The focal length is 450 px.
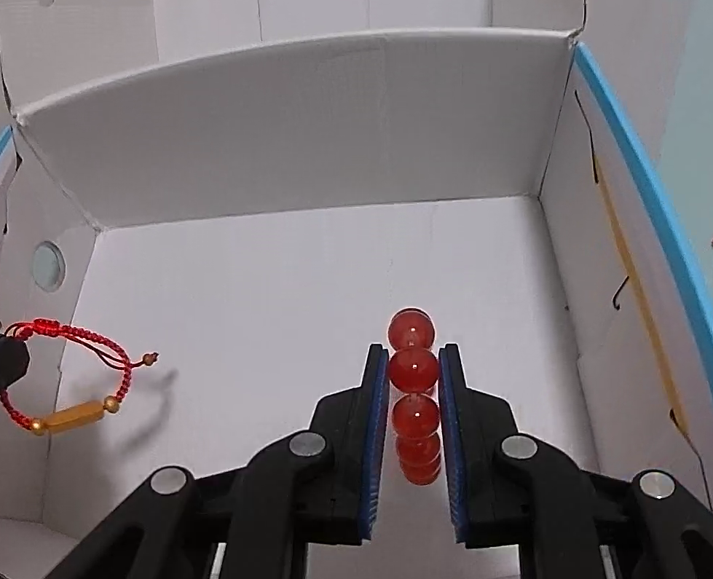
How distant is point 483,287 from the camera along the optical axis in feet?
0.810

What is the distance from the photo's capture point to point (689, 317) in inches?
4.27

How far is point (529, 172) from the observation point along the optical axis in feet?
0.827

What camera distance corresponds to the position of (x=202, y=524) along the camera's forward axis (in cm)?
6.9

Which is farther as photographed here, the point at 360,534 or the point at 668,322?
the point at 668,322

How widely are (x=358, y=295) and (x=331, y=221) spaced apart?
0.185 feet

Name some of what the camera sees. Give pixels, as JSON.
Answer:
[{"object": "red bead bracelet", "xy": [414, 369]}]

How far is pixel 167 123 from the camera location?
0.226m

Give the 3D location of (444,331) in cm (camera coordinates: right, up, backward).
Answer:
(4.7, -2.3, -23.8)

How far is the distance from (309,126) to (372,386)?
0.171 metres

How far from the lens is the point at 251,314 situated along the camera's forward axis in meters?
0.261

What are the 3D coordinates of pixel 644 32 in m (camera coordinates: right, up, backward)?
(0.322, 0.292, -0.372)

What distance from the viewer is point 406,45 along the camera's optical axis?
18.5 centimetres

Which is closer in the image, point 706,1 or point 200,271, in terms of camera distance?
point 200,271

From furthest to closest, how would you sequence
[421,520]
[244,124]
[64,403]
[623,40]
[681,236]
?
[623,40]
[64,403]
[244,124]
[421,520]
[681,236]

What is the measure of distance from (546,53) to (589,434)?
0.631 feet

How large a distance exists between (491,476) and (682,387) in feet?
0.288

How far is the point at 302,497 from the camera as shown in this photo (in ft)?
0.237
